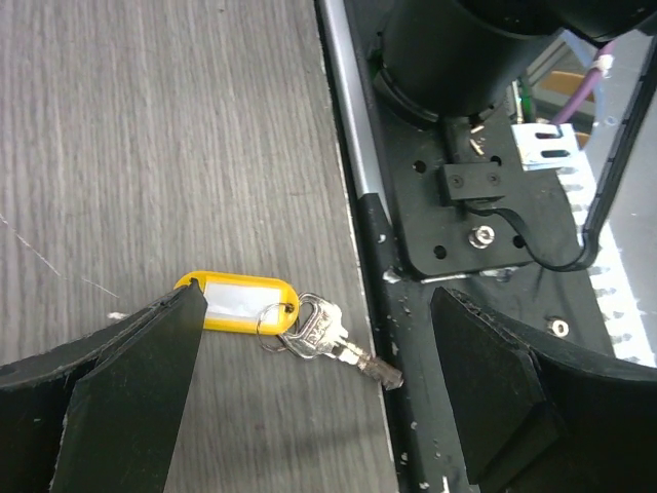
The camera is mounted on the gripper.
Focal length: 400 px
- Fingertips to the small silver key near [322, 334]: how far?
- 20 millimetres from the fingertips.
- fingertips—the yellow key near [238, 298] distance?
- roughly 32 millimetres
